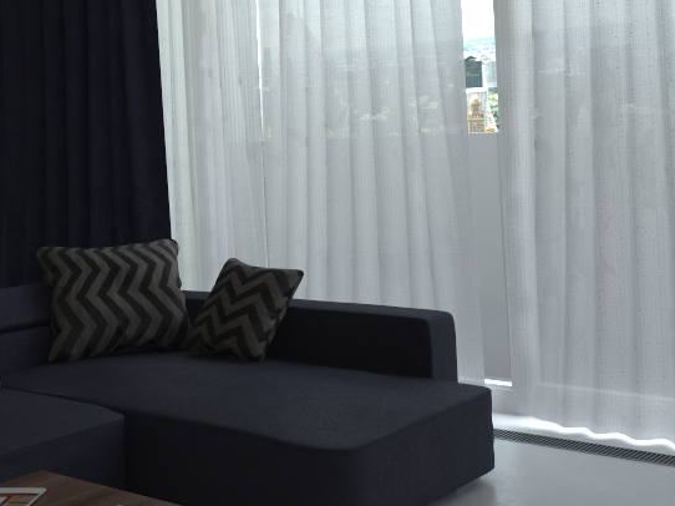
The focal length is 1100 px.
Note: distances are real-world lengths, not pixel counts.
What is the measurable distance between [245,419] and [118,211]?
2.52 meters

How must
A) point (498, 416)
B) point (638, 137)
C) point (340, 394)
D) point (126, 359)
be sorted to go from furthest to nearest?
1. point (498, 416)
2. point (126, 359)
3. point (638, 137)
4. point (340, 394)

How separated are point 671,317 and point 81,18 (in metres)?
3.39

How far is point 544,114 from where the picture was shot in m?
4.13

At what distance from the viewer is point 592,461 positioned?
3.89m

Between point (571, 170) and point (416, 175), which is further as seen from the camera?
point (416, 175)

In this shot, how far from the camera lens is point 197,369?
13.0ft

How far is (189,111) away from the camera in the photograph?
531 cm

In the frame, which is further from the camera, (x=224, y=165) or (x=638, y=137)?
(x=224, y=165)

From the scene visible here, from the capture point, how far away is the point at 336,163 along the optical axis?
4847mm

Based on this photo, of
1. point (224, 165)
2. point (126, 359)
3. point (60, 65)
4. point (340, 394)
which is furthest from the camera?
point (60, 65)

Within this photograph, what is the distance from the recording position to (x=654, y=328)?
13.2 feet

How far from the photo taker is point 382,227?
470cm

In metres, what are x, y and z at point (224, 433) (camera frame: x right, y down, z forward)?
(-0.33, 0.53, 3.34)

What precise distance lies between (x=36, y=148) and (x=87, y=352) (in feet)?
6.74

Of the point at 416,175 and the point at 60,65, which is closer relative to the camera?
the point at 416,175

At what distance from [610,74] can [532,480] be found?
145cm

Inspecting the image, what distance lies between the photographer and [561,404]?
427 cm

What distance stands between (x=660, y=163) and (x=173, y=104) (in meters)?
2.49

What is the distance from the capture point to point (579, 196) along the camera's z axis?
414 cm

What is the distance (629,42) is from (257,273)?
1630 millimetres

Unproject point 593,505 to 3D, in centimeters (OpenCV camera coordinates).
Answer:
(77, 75, 346)

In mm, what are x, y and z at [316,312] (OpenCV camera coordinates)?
(-78, 217, 4170)
